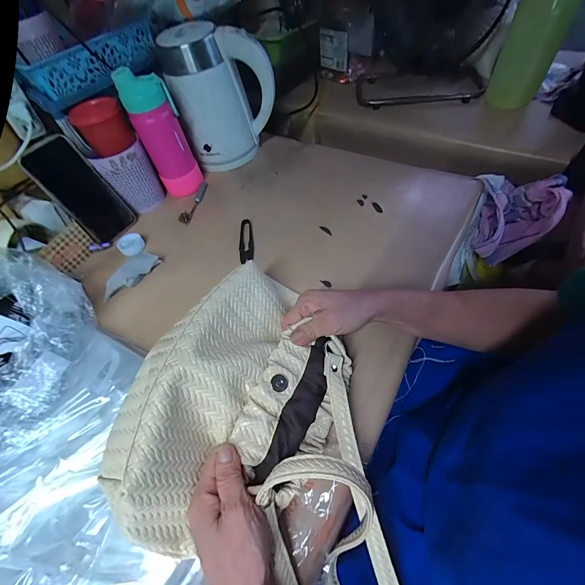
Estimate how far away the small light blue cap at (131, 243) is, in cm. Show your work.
Edge pixels: (116, 244), (145, 244)
Actual span parallel to the image plane ≈ 5.2 cm
Apparent span = 145 - 116 = 29 px
Focal length ≈ 300 px
Depth = focal length * actual span / apparent span = 300 * 5.2 / 29 = 53.8 cm
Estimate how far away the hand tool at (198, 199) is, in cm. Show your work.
Edge pixels: (208, 183), (180, 222)
Actual span parallel to the image plane ≈ 9.3 cm
Apparent span = sqrt((208 - 180)^2 + (222 - 183)^2) = 48 px
Depth = focal length * actual span / apparent span = 300 * 9.3 / 48 = 58.1 cm
